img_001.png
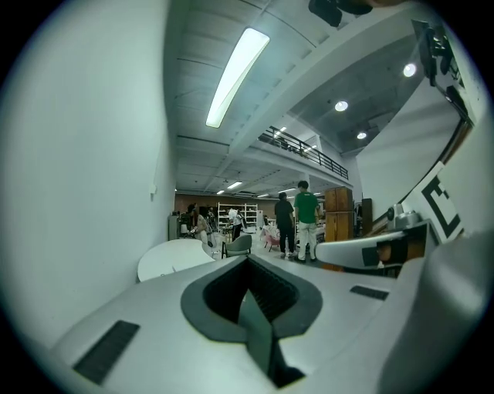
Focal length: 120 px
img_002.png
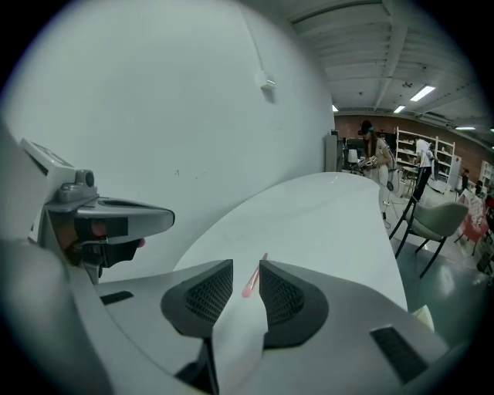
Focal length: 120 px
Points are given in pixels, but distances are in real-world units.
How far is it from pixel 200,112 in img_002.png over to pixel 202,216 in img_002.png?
~0.38 meters

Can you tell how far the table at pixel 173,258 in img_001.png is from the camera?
~0.81 meters

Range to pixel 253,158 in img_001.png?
~2.61 meters

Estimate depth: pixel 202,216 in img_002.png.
~0.44 meters

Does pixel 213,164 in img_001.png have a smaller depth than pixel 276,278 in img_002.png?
nope

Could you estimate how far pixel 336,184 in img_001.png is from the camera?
~4.86 meters

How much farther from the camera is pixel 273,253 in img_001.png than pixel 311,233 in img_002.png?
3.29 meters

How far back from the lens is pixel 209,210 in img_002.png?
~0.45 meters

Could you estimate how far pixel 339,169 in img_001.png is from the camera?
~5.44 meters

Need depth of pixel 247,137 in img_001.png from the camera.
~1.85 meters

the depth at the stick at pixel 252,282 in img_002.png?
~0.22 meters

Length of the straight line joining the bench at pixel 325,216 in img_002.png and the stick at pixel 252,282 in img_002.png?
~0.32 meters

